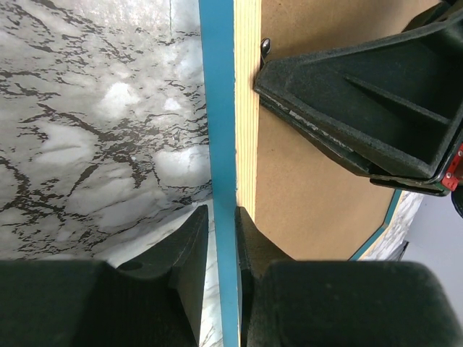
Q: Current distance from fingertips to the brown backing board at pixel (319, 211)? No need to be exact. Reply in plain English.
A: Distance from the claw tips to the brown backing board at pixel (319, 211) is estimated at 13 cm.
